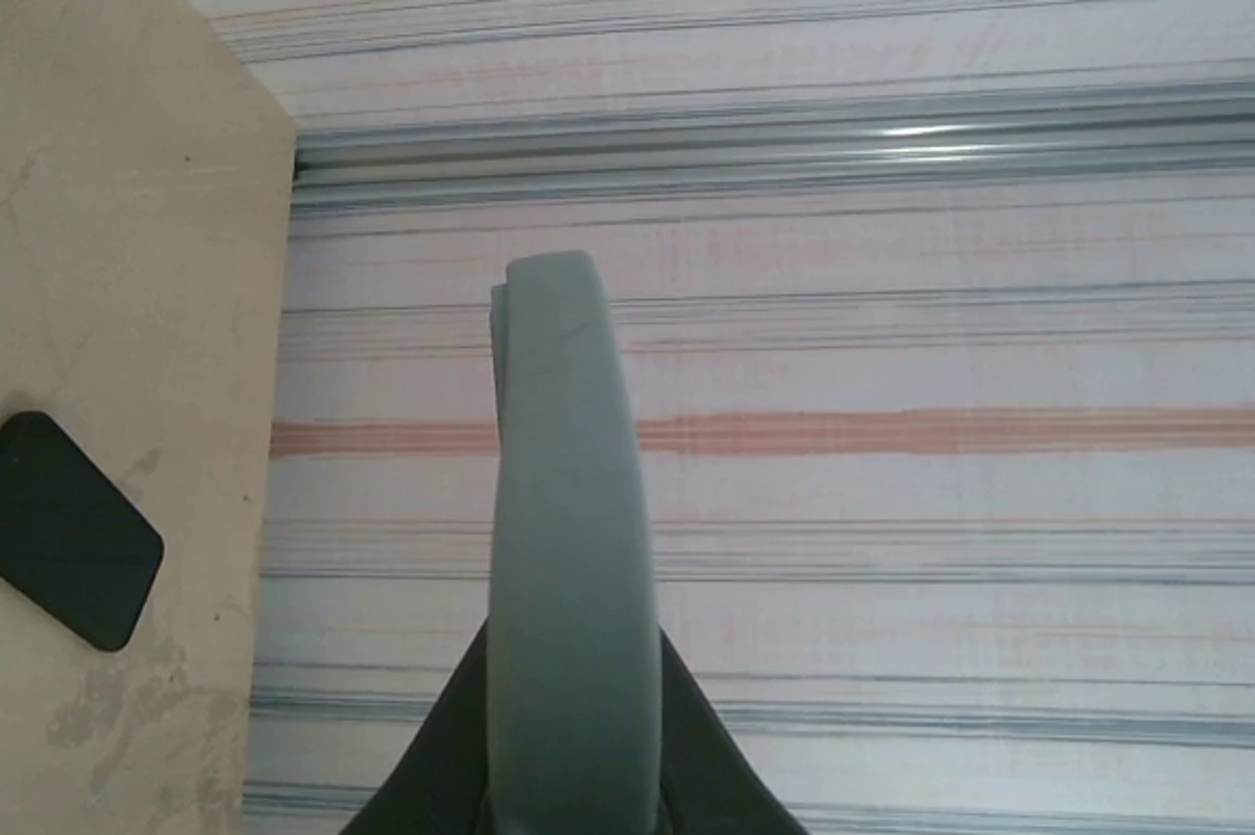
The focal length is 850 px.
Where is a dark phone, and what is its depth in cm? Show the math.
Pixel: (40, 513)
Endpoints: (21, 592), (107, 478)
Size in the image = sqrt((107 - 21)^2 + (592 - 478)^2) = 143 px
True size: about 7.3 cm
Distance = focal length * true size / size in the image = 850 * 7.3 / 143 = 43.4 cm
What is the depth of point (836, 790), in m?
0.65
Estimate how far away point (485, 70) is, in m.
0.67
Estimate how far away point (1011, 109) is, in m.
0.70
